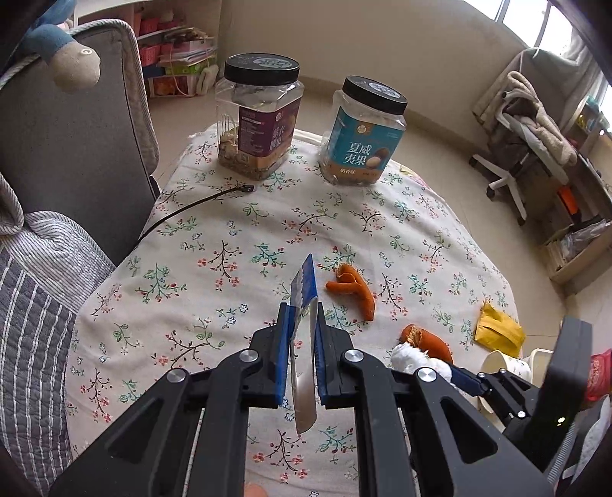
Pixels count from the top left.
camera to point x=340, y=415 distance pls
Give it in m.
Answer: It's 0.187 m away.
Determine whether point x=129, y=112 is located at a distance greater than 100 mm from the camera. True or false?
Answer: True.
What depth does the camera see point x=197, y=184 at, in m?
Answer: Approximately 0.302 m.
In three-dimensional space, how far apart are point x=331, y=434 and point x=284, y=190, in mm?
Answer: approx 302 mm
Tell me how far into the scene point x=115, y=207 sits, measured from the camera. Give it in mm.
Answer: Maybe 241 mm.
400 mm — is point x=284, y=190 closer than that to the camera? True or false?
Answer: True.
